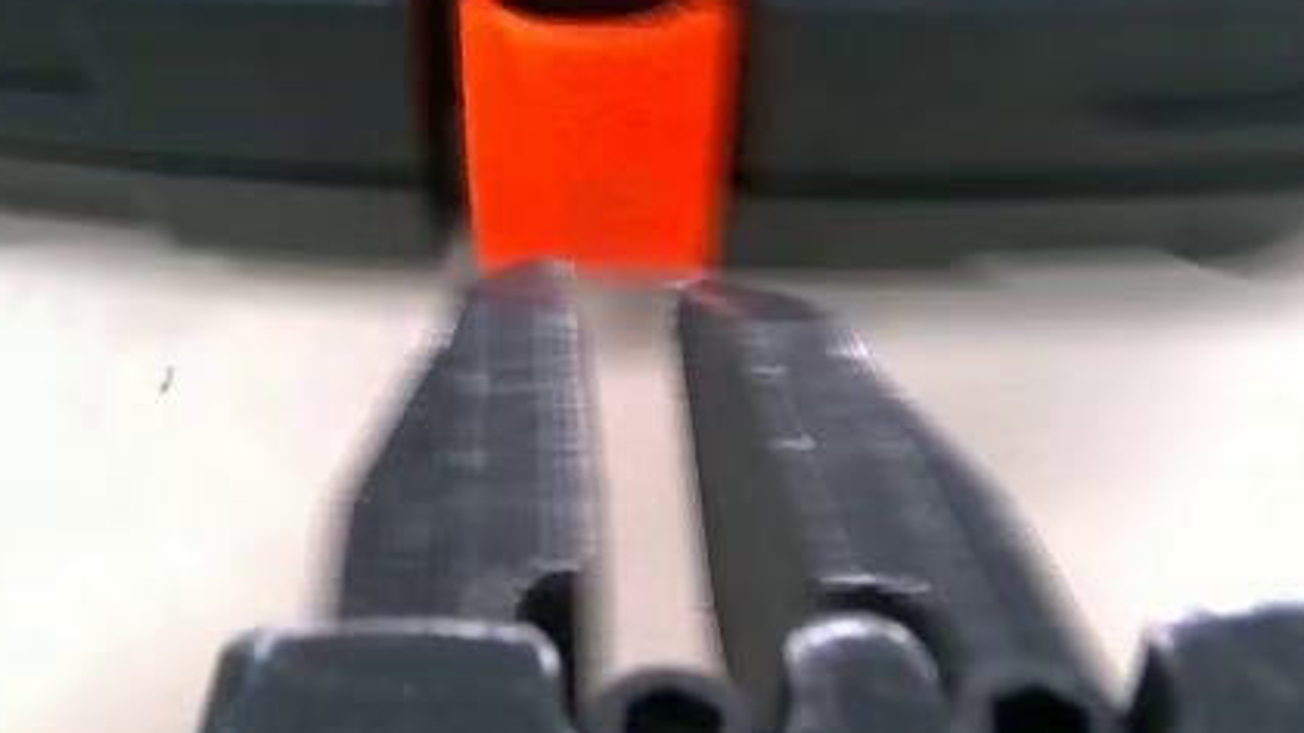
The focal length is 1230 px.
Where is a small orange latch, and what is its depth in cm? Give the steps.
Position in the image: (597, 122)
Opposite edges: (599, 20), (599, 268)
Apparent span = 268 - 20 = 248 px
Real span ~ 2.7 cm
Distance = focal length * real span / apparent span = 1230 * 2.7 / 248 = 13.4 cm
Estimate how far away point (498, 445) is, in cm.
7.2
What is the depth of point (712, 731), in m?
0.062
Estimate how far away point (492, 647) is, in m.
0.061
